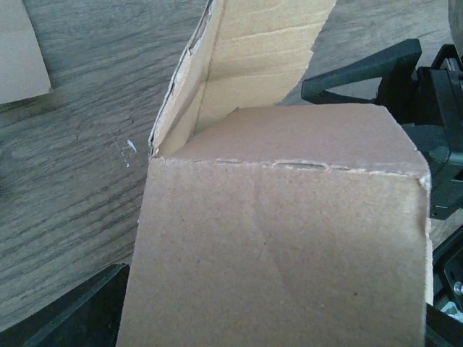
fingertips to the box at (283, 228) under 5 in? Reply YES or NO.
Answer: YES
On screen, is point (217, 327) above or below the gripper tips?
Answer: below
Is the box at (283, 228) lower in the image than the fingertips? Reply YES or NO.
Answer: NO
